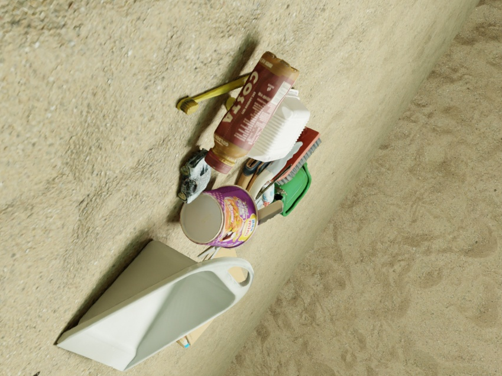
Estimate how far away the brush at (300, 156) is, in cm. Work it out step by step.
Edges: (313, 129), (280, 184)
Real size across the line of sight ≈ 13.8 cm
Size in pixels = √((313 − 280)² + (184 − 129)²) = 64 px
Focal length ≈ 540 px
Depth = focal length × real size / size in pixels = 540 × 13.8 / 64 = 116.4 cm
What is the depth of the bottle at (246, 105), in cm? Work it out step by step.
Edges: (283, 60), (213, 168)
Real size across the line of sight ≈ 17.8 cm
Size in pixels = √((283 − 213)² + (168 − 60)²) = 129 px
Depth = focal length × real size / size in pixels = 540 × 17.8 / 129 = 74.5 cm
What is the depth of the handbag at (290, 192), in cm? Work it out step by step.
Edges: (306, 162), (283, 216)
Real size across the line of sight ≈ 14.3 cm
Size in pixels = √((306 − 283)² + (216 − 162)²) = 59 px
Depth = focal length × real size / size in pixels = 540 × 14.3 / 59 = 130.9 cm
